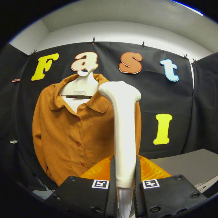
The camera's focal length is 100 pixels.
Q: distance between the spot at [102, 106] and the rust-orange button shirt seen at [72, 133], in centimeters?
14.9
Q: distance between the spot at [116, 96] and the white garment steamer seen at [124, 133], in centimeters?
6.1
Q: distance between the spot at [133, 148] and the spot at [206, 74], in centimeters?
112.8
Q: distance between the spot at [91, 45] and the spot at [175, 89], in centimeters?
93.5
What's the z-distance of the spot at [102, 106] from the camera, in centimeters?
32.4
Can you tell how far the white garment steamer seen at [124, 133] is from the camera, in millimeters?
121
